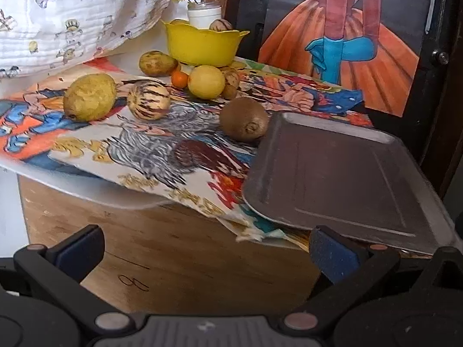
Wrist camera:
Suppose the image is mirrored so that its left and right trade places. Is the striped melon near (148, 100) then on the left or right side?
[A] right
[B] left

[A]

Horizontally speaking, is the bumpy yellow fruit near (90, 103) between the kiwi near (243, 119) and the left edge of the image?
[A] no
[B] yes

[B]

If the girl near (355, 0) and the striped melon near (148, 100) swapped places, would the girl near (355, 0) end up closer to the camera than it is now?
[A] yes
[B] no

[A]

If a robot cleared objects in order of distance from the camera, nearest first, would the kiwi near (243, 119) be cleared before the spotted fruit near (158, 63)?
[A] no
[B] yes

[B]

